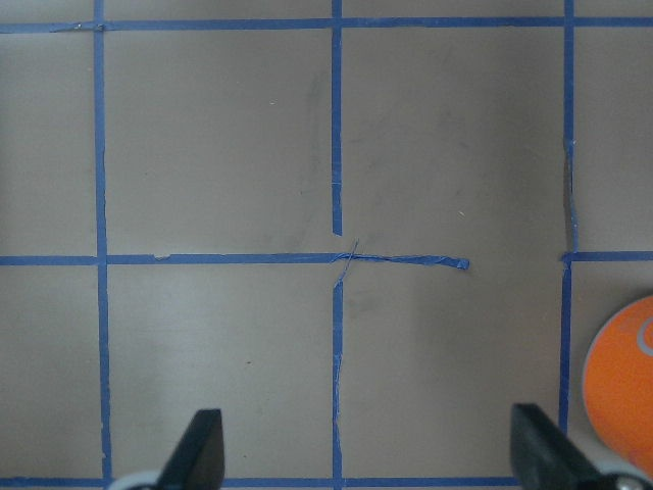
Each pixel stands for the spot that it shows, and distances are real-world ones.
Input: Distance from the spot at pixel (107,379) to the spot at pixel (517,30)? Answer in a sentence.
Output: It's about 22.0 inches.
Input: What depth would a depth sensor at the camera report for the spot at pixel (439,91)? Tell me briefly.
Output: Roughly 19.1 inches.
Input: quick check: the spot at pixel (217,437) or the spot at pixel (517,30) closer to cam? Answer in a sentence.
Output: The nearer one is the spot at pixel (217,437).
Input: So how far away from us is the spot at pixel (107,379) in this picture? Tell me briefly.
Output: 19.7 inches from the camera.
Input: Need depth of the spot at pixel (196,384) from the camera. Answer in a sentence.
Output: The spot at pixel (196,384) sits about 19.7 inches away.
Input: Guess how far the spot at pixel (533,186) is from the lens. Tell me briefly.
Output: Depth: 19.2 inches.
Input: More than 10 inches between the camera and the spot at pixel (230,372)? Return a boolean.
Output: true
